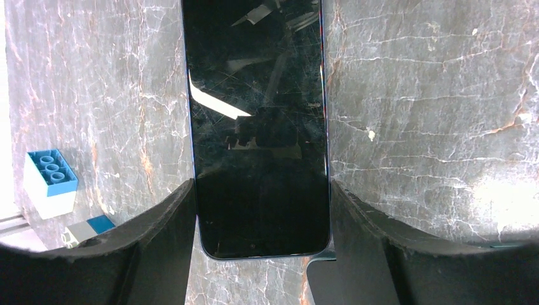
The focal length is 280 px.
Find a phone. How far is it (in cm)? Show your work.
Pixel: (253, 39)
Endpoints: (191, 130), (326, 123)
Size in the image = sqrt((326 - 191)^2 + (130 - 123)^2) = 135 px
Real size ≈ 6.8 cm
Distance = focal length * real size / size in the image = 280 * 6.8 / 135 = 14.1 cm
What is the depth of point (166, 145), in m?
0.23
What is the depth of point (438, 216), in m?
0.13
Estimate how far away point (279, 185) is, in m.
0.14
